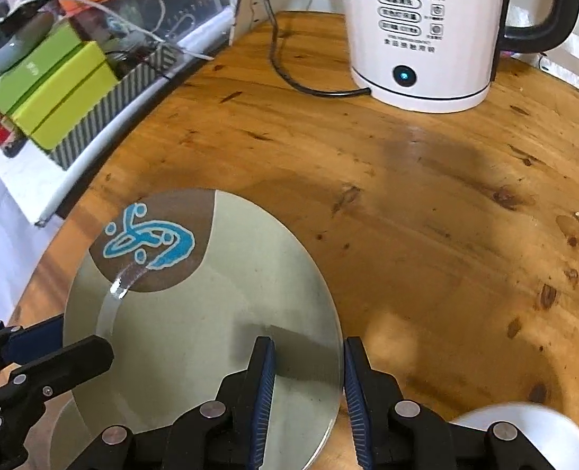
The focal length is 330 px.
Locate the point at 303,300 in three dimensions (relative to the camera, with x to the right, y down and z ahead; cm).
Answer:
(0.5, 2.5, 12.4)

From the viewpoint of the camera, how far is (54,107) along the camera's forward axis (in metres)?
0.331

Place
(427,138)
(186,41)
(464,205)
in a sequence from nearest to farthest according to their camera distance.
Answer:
(464,205) < (427,138) < (186,41)

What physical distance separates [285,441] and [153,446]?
0.198ft

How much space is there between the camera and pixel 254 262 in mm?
135

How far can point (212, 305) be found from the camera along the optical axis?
140 mm

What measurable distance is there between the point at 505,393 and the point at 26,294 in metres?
0.447

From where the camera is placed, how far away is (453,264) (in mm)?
190

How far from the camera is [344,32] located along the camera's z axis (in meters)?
0.354

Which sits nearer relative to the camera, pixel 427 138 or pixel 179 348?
pixel 179 348

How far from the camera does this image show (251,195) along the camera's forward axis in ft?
0.826

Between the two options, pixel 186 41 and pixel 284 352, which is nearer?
pixel 284 352

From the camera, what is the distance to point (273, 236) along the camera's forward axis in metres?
0.132

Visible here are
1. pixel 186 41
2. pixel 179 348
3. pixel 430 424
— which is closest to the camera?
pixel 430 424

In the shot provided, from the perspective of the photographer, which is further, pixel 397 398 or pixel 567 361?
pixel 567 361

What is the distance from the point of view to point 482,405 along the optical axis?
0.475ft

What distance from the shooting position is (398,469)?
0.059 metres

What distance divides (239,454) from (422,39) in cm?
26.5

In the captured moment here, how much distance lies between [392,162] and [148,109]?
36.2 centimetres

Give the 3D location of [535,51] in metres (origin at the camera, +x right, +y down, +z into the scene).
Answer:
(0.206, -0.166, 0.186)

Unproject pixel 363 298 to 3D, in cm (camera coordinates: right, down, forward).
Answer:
(4.6, 3.9, 19.4)

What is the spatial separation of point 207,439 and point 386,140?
0.803 feet

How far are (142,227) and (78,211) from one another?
0.746 ft
